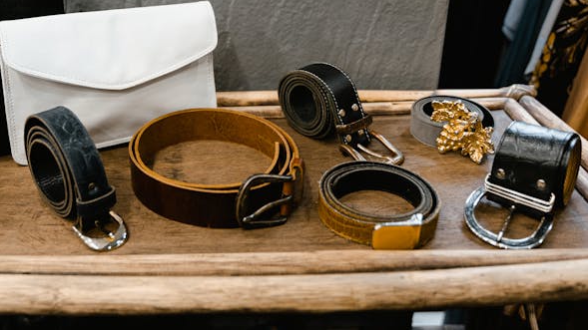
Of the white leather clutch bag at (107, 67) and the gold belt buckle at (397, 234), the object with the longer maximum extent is the white leather clutch bag.
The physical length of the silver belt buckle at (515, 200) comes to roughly 83 mm.
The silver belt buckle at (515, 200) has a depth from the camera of 714 mm.
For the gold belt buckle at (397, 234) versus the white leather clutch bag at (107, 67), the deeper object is the white leather clutch bag.
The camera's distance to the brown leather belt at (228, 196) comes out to 701 mm.
